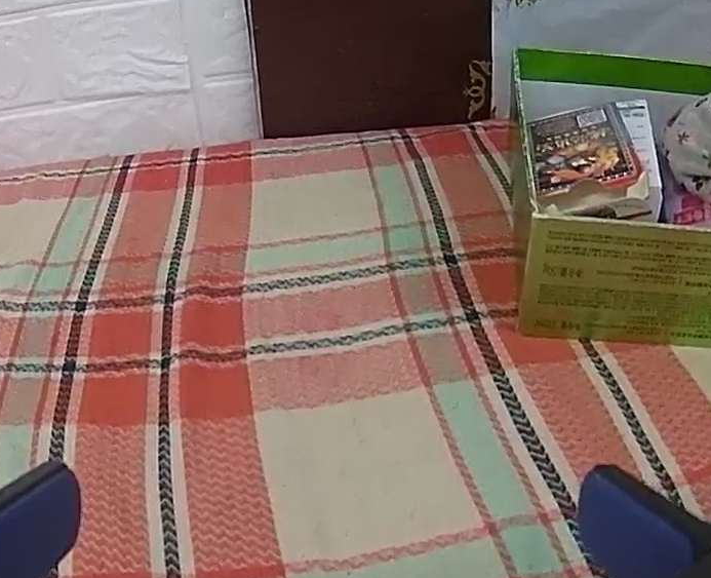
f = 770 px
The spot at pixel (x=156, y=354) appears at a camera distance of 0.35 m.
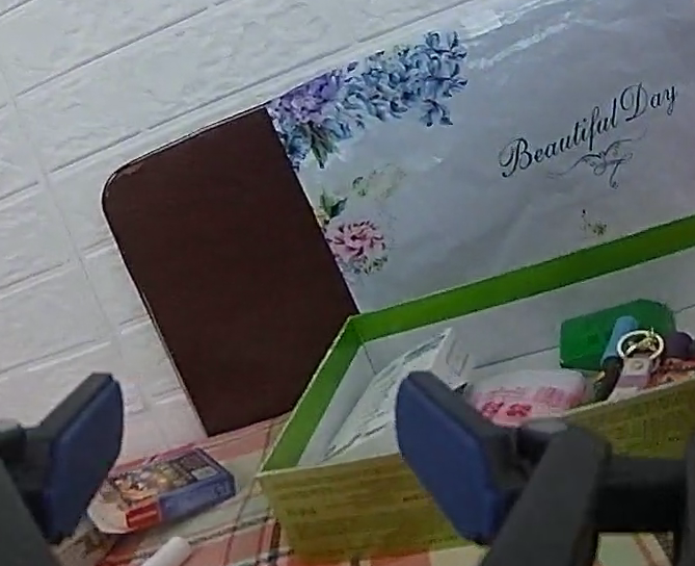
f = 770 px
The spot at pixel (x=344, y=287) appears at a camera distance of 0.63 m.
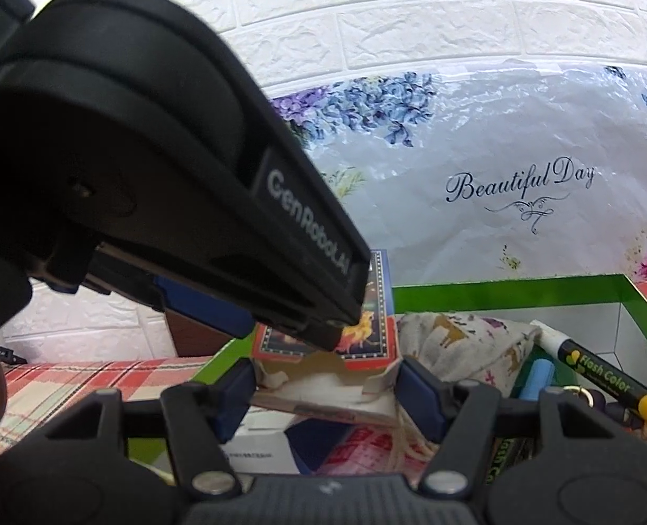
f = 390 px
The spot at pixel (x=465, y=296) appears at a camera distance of 0.27 m.
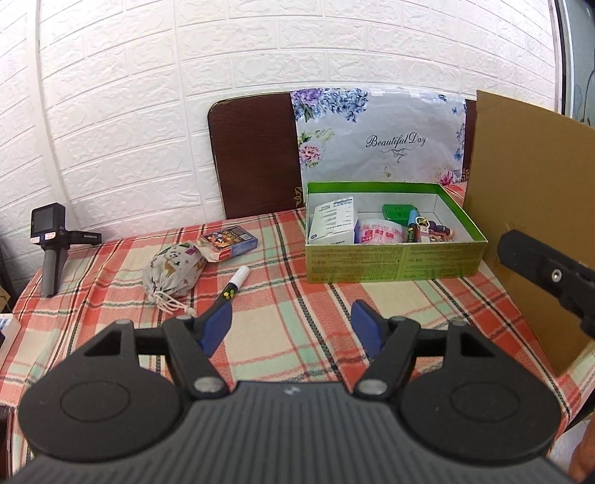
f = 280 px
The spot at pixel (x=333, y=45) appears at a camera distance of 0.45 m.
